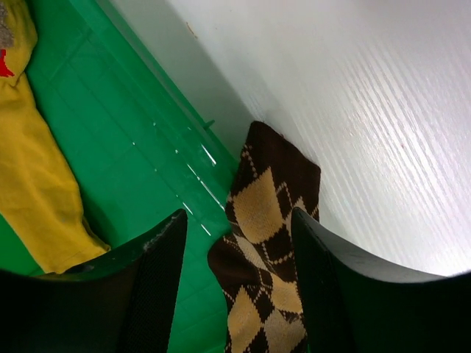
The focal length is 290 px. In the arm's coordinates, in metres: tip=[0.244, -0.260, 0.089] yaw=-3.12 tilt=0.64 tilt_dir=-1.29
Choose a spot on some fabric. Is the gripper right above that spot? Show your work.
Fabric: at (251, 260)
Going straight down, the gripper lands at: (241, 204)
Error right in the picture ≈ -0.002 m
Error up in the picture ≈ -0.064 m
Picture right, in the arm's axes = (cos(yaw), sin(yaw)) = (cos(-3.12), sin(-3.12)) = (-1.000, -0.022)
Picture up, in the arm's axes = (-sin(yaw), cos(yaw)) = (0.022, -1.000)
Move = error right × picture right + error up × picture up = -0.002 × (-1.000, -0.022) + (-0.064) × (0.022, -1.000) = (0.001, 0.064) m
Target = tip + move = (0.244, -0.260) + (0.001, 0.064) = (0.245, -0.196) m
Distance to move = √(0.001² + 0.064²) = 0.064 m
Lined up (within 0.02 m)? 0.064 ≥ 0.02, so no
